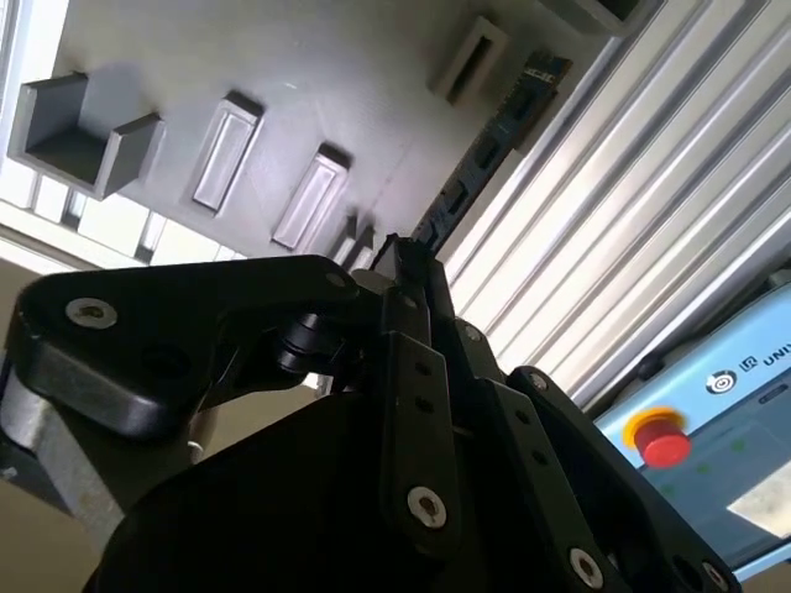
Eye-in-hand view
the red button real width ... 2.7 centimeters
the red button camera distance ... 28.6 centimeters
